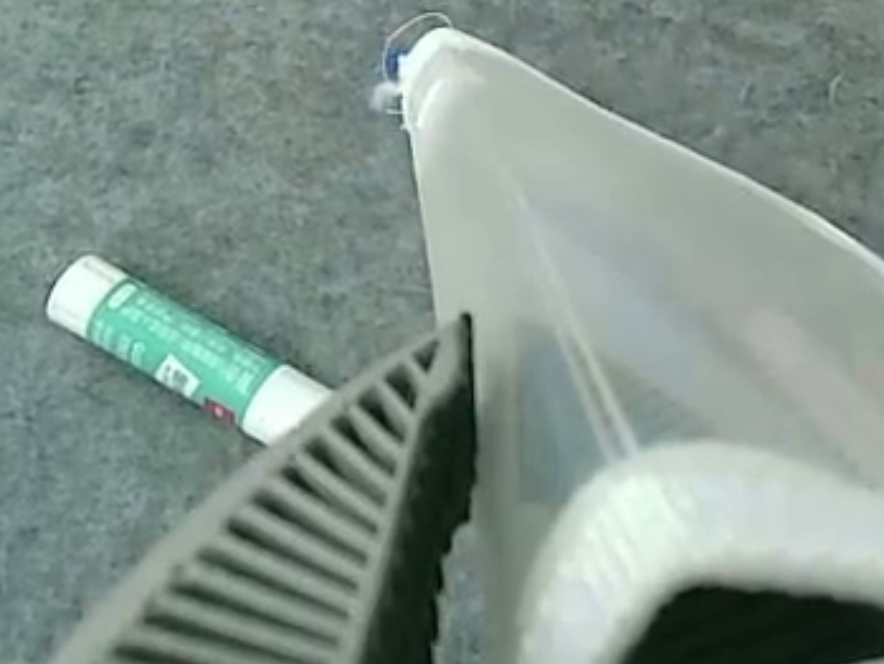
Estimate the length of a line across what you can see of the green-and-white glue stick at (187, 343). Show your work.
Actual span ≈ 2.0 cm
Opposite edges: (165, 383), (203, 317)
Span in pixels = sqrt((203 - 165)^2 + (383 - 317)^2) = 76 px
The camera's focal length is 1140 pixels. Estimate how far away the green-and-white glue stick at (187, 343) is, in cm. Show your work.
Depth = focal length * actual span / span in pixels = 1140 * 2.0 / 76 = 30.0 cm
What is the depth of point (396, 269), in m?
0.336
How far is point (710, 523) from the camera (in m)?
0.098
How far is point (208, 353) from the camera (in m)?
0.305
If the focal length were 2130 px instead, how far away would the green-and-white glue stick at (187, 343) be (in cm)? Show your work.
Depth = focal length * actual span / span in pixels = 2130 * 2.0 / 76 = 56.1 cm
